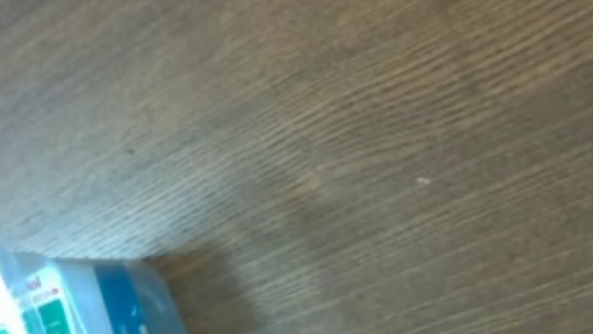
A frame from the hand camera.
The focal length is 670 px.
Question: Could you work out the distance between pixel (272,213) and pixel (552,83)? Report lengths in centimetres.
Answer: 12.9

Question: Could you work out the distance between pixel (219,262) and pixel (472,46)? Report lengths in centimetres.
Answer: 14.4

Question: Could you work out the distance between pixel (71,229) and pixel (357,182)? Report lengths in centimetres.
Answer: 14.8

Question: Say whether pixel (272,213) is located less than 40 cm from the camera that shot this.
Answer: Yep

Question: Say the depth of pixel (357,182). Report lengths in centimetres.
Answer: 28.0

